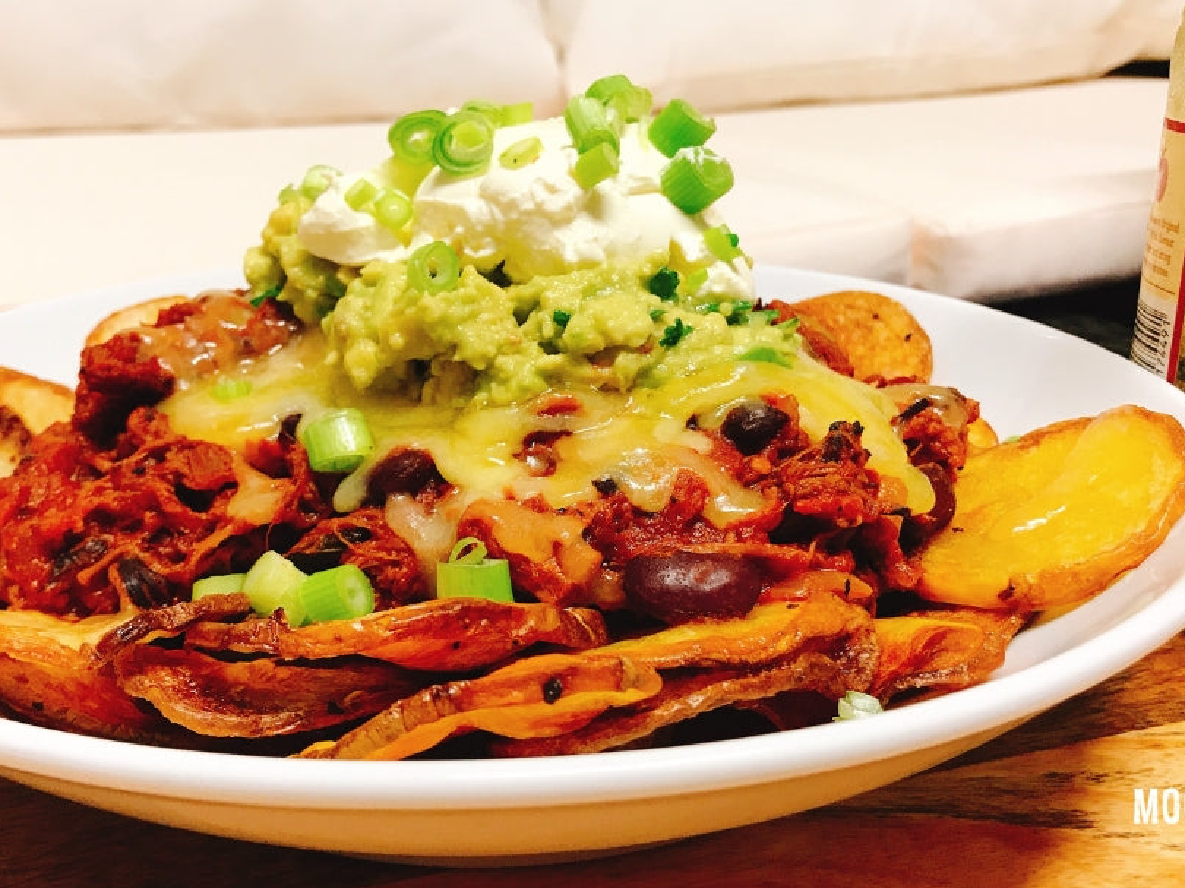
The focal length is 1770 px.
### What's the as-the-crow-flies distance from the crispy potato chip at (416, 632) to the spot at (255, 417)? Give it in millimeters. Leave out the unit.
80

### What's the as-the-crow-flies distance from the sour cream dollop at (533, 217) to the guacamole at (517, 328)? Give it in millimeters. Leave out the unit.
21

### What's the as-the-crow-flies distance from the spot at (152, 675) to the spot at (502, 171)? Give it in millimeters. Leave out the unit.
110

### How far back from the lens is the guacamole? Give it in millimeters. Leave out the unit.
299

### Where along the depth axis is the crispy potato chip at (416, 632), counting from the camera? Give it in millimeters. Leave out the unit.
242

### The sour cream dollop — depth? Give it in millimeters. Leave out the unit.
305

